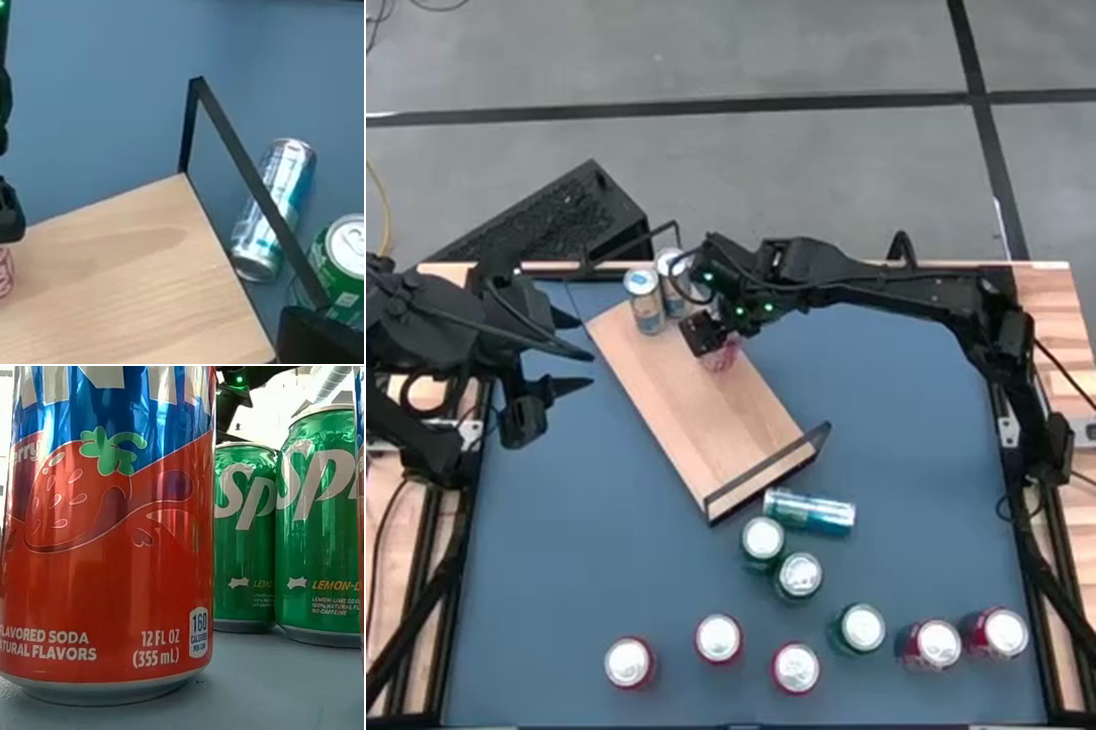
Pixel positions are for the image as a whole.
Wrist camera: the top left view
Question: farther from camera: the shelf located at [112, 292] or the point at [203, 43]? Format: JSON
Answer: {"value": "point at [203, 43]"}

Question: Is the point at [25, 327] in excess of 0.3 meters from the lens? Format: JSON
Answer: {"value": true}

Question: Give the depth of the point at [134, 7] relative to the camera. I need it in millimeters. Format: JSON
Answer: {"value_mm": 764}

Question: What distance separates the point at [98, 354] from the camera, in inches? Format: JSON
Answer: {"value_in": 19.1}

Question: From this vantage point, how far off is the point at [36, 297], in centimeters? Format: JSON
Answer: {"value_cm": 50.9}

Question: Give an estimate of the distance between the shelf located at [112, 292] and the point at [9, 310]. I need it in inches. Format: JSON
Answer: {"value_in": 3.8}

